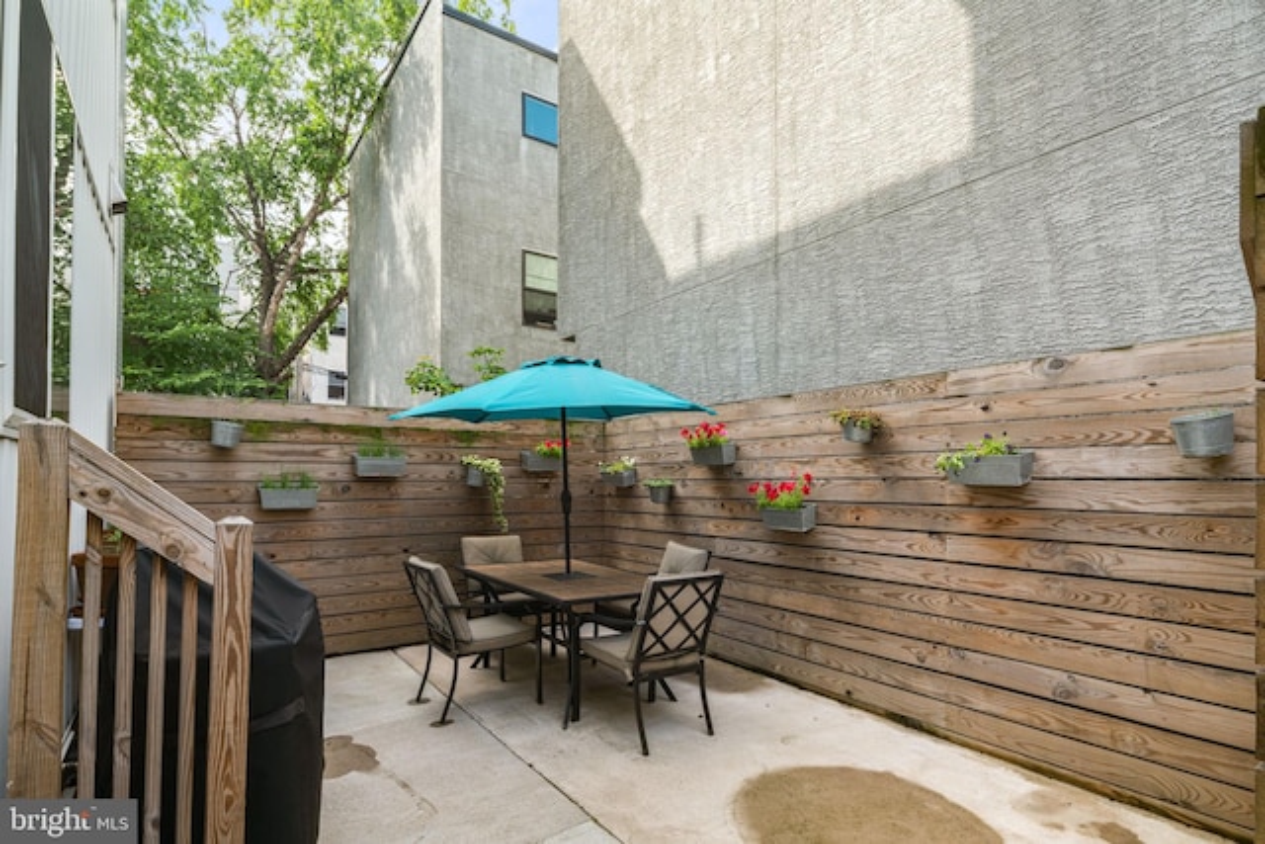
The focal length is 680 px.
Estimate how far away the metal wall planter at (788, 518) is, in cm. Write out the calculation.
Opposite edges: (762, 522), (816, 516)
Actual size: about 32.9 cm
Size in the image = sqrt((816 - 762)^2 + (522 - 516)^2) = 54 px
Depth = focal length * actual size / size in the image = 680 * 32.9 / 54 = 414.3 cm
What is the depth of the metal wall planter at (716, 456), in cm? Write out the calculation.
Opposite edges: (692, 460), (737, 452)
Actual size: about 31.7 cm
Size in the image = sqrt((737 - 692)^2 + (460 - 452)^2) = 46 px
Depth = focal length * actual size / size in the image = 680 * 31.7 / 46 = 468.6 cm
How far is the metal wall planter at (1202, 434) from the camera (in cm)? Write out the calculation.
Opposite edges: (1170, 427), (1234, 427)
Actual size: about 23.7 cm
Size in the image = 1234 - 1170 = 64 px
Depth = focal length * actual size / size in the image = 680 * 23.7 / 64 = 251.8 cm
